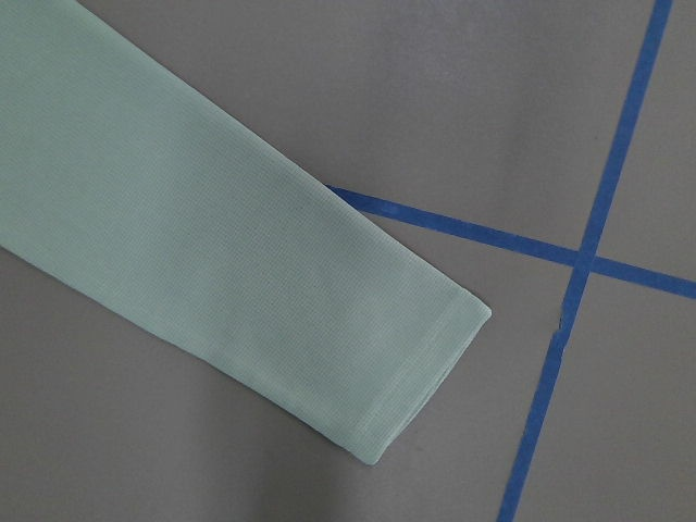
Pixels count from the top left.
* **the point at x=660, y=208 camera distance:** 29.8 cm
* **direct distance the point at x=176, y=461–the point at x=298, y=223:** 17.4 cm
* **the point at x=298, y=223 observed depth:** 31.1 cm
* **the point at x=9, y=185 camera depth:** 31.9 cm
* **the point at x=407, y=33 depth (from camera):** 30.1 cm
